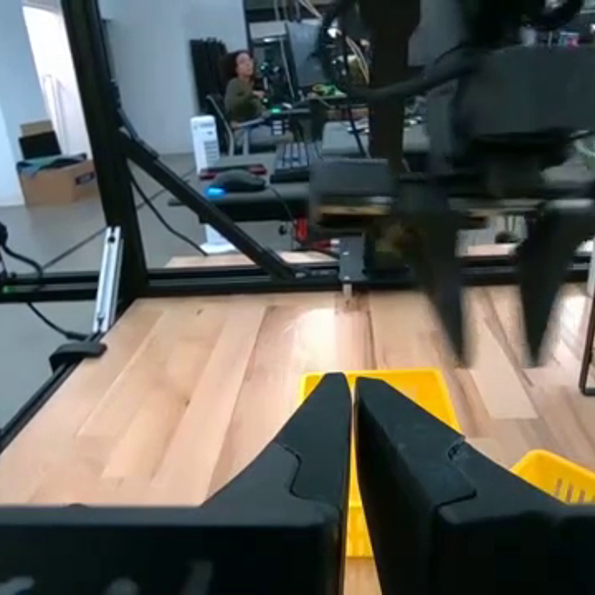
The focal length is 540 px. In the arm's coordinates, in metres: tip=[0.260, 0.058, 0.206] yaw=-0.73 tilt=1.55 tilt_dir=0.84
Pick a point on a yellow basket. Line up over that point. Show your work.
Yellow basket: pixel (420, 382)
Where the gripper would land: below the picture
Gap right in the picture ~ 0.084 m
Gap up in the picture ~ 0.350 m
Picture right, in the arm's axes = (cos(yaw), sin(yaw)) = (cos(-0.73), sin(-0.73)) = (0.745, -0.667)
Picture up, in the arm's axes = (-sin(yaw), cos(yaw)) = (0.667, 0.745)
Move = gap right * picture right + gap up * picture up = 0.084 * (0.745, -0.667) + 0.350 * (0.667, 0.745) = (0.296, 0.205) m
Target = tip + move = (0.260, 0.058) + (0.296, 0.205) = (0.556, 0.263) m
Length of the move = sqrt(0.296**2 + 0.205**2) = 0.360 m
Lined up already (within 0.02 m)? 0.360 >= 0.02, so no
